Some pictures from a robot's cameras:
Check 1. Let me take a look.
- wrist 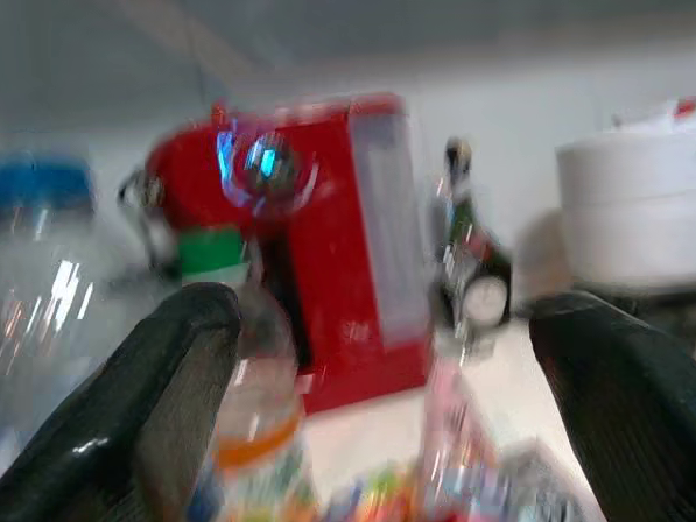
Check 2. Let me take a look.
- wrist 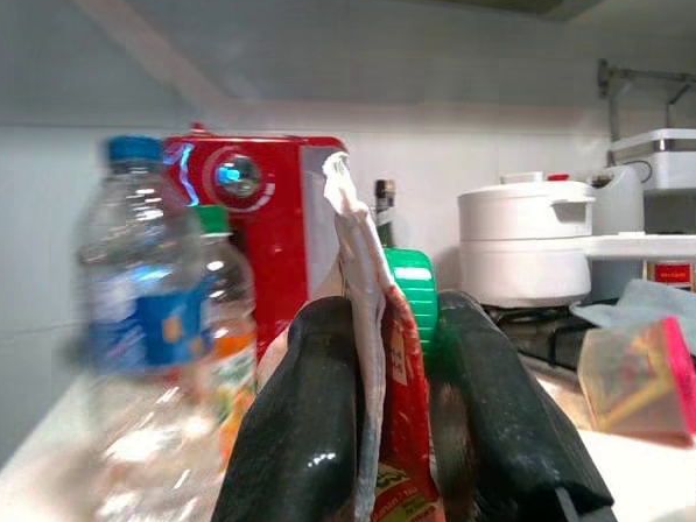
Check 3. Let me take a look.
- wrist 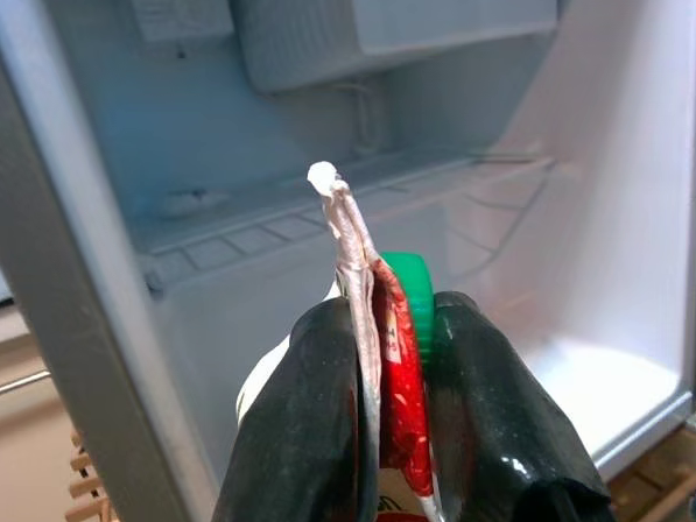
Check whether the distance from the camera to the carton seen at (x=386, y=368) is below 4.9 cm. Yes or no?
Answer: no
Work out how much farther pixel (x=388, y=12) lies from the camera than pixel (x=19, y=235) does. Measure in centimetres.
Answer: roughly 14.5 cm
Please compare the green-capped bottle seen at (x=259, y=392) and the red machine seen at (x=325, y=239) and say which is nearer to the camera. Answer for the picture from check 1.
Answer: the green-capped bottle
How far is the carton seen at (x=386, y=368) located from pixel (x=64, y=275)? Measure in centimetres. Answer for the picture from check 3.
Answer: roughly 11.8 cm
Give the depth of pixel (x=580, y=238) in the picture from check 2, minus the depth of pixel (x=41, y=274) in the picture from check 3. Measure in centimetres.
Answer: 50.3 cm
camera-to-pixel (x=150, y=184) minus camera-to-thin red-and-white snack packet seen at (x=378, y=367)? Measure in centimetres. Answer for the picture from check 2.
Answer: roughly 16.3 cm
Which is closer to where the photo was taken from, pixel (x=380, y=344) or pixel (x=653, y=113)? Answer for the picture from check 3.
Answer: pixel (x=380, y=344)
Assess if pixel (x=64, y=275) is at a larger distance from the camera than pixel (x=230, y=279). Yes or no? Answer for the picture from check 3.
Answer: no
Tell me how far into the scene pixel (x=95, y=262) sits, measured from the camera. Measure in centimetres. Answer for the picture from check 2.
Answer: roughly 21.0 cm
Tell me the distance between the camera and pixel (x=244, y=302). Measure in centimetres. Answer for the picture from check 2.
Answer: roughly 32.3 cm
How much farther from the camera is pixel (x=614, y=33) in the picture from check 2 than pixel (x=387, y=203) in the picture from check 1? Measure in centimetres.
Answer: 54.3 cm
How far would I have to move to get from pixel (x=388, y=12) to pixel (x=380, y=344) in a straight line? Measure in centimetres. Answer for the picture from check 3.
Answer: roughly 26.5 cm
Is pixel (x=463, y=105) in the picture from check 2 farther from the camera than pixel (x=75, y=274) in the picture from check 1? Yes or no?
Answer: yes
